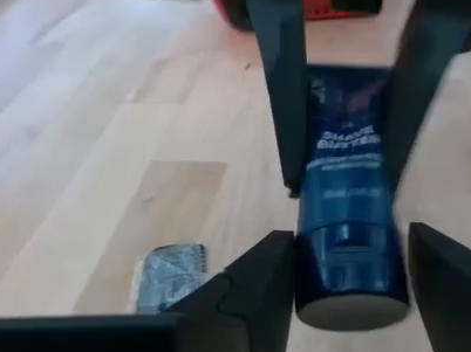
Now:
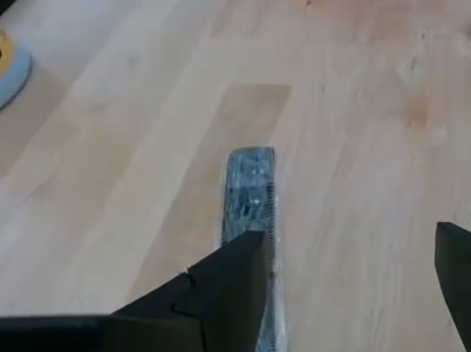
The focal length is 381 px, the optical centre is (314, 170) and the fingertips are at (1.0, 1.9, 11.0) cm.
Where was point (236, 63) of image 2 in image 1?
[160, 136]
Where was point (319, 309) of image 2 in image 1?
out of view
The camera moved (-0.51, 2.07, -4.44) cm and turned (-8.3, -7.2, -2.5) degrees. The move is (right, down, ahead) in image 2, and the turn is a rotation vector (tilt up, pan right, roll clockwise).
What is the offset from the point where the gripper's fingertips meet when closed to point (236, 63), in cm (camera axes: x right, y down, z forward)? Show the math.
Same point in image 1: (160, 136)
Lens distortion: small
Corrected for the turn = (160, 136) rotated by (8.3, 7.2, 2.5) degrees = (213, 76)
Disparity in x = 213 - 236 = -23 px
Pixels from centre = 213 - 314 = -101 px
Depth = (focal length * move right - pixels from centre * move ahead) / disparity = (381 * (-0.51) - (-101) * (-4.44)) / (-23) = (-194.31 - 448.44) / (-23) = -642.75 / (-23) = 27.9 cm
Right of the camera = (x - centre x) * depth / focal length = (236 - 314) * 27.9 / 381 = -5.7 cm
Down from the camera = (y - centre y) * depth / focal length = (63 - 170) * 27.9 / 381 = -7.8 cm
From the fingertips = (right, down, depth) - fingertips = (-5.7, -7.8, 27.9) - (1.0, 1.9, 11.0) = (-6.7, -9.7, 16.9) cm
If I closed now, would that point be between the fingertips? no
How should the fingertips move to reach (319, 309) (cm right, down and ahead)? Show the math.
Same point in image 1: out of view, so can't triangulate
Depth by eye ~ 18.1 cm
Right of the camera = (x - centre x) * depth / focal length = (319 - 314) * 18.1 / 381 = 0.2 cm
Down from the camera = (y - centre y) * depth / focal length = (309 - 170) * 18.1 / 381 = 6.6 cm
From the fingertips = (right, down, depth) - fingertips = (0.2, 6.6, 18.1) - (1.0, 1.9, 11.0) = (-0.8, 4.7, 7.1) cm
If I closed now, would that point be between the fingertips? no
